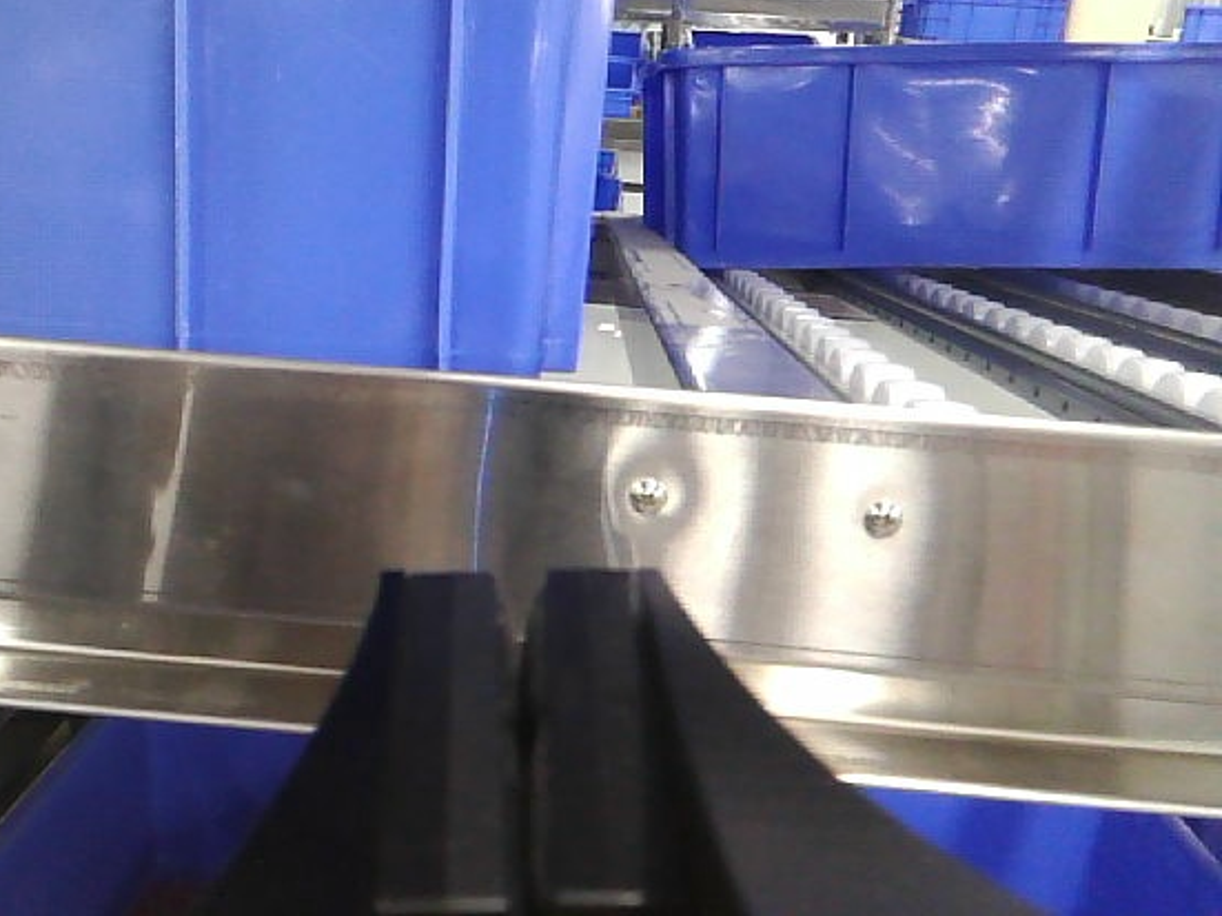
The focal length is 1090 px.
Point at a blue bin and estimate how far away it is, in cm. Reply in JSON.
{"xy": [1032, 156], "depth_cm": 87.5}
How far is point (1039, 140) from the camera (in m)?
0.872
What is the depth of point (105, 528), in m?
0.286
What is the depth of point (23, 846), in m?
0.658
